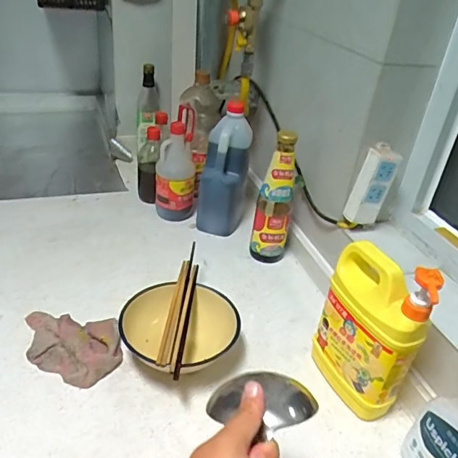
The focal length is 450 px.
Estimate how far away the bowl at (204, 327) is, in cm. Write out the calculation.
Opposite edges: (118, 327), (241, 327)
True size ≈ 18.5 cm
Size in pixels = 241 - 118 = 123 px
Distance from the camera = focal length × true size / size in pixels = 450 × 18.5 / 123 = 67.7 cm
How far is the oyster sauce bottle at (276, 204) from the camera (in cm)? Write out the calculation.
Opposite edges: (287, 130), (265, 263)
True size ≈ 25.9 cm
Size in pixels = √((287 - 265)² + (263 - 130)²) = 135 px
Distance from the camera = focal length × true size / size in pixels = 450 × 25.9 / 135 = 86.3 cm
